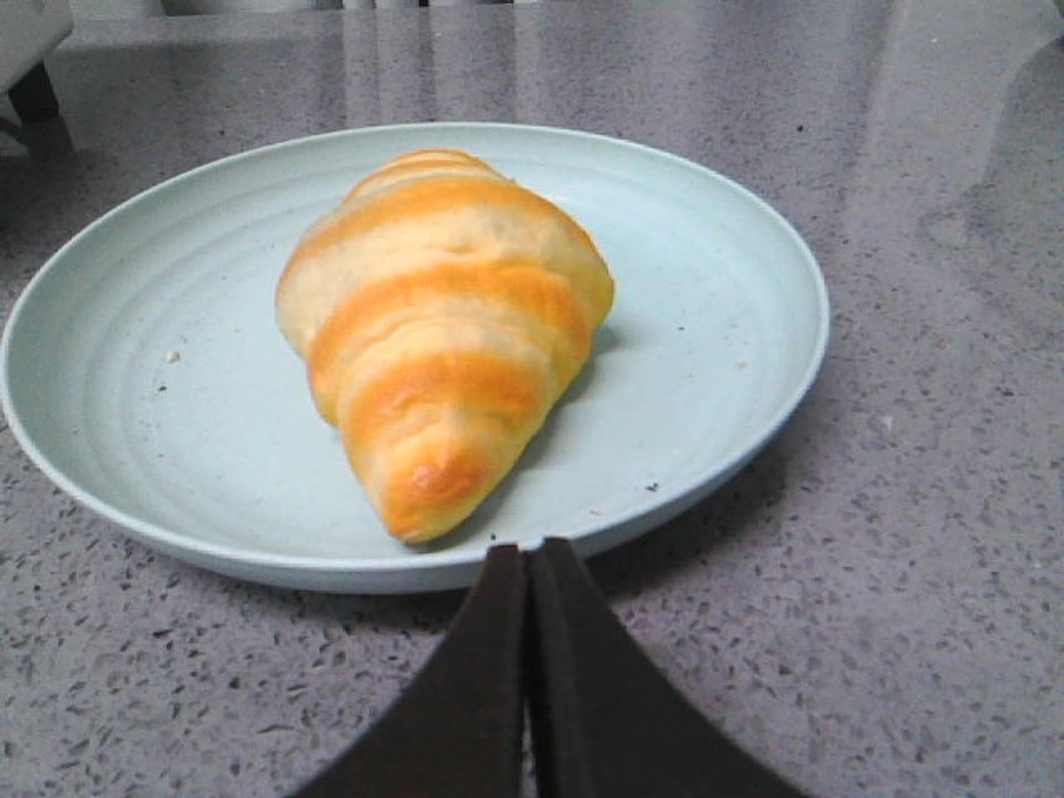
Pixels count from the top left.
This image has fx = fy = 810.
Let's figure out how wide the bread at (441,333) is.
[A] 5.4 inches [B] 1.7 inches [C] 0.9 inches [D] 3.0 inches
D

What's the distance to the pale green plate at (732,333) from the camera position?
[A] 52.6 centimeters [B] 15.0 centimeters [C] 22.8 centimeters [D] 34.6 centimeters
C

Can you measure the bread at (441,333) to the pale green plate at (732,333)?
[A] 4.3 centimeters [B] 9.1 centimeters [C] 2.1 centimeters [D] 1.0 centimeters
B

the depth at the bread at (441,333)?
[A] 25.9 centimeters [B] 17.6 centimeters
B

